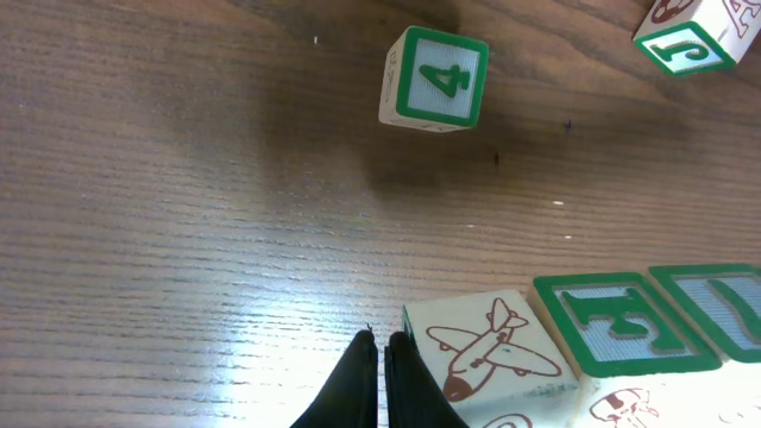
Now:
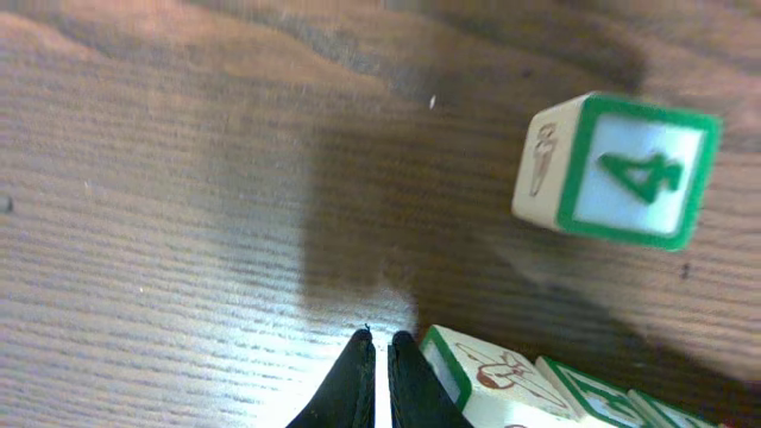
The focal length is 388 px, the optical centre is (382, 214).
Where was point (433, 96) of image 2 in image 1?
[316, 36]
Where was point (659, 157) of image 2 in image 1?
[455, 67]
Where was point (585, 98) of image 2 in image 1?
[408, 28]
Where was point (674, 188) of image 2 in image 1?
[466, 87]
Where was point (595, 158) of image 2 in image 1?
[416, 69]
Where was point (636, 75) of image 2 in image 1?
[455, 23]
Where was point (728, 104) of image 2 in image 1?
[513, 45]
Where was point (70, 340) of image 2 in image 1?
[15, 245]
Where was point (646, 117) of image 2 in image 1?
[445, 41]
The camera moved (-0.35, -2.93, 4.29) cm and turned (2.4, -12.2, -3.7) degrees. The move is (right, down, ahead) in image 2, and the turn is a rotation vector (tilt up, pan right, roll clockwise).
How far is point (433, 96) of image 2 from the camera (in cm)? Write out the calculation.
Same point in image 1: (316, 36)
Lens distortion: small
Without the rotation = (316, 36) rotated by (-2.4, 12.2, 3.7) degrees = (410, 56)
Disparity in y = 56 - 96 = -40 px
Pixels from centre = 56 - 214 = -158 px
Depth = (focal length × move down - pixels from centre × move ahead) / disparity = (388 × (-2.93) - (-158) × 4.29) / (-40) = (-1136.84 - (-677.82)) / (-40) = -459.02 / (-40) = 11.5 cm
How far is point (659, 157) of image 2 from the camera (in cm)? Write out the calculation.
Same point in image 1: (455, 67)
Lens distortion: small
Without the rotation = (455, 67) rotated by (-2.4, 12.2, 3.7) degrees = (553, 84)
Disparity in x = 553 - 659 = -106 px
Pixels from centre = 553 - 382 = 171 px
Depth = (focal length × move right - pixels from centre × move ahead) / disparity = (388 × (-0.35) - 171 × 4.29) / (-106) = (-135.8 - 733.59) / (-106) = -869.39 / (-106) = 8.2 cm
